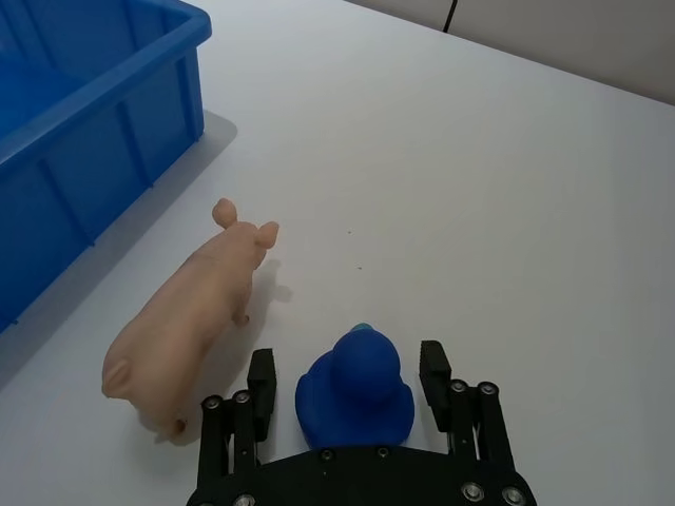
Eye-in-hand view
Q1. Can you tell me whether the blue duck doll at (353, 391) or the point at (579, 397) is closer to the camera?
A1. blue duck doll at (353, 391)

Q2. Can you tell me whether the point at (390, 74) or the point at (317, 477) is closer to the camera?
A2. point at (317, 477)

Q3. Can you tell me whether the point at (190, 94) or the point at (225, 32) is closer to the camera?
A3. point at (190, 94)

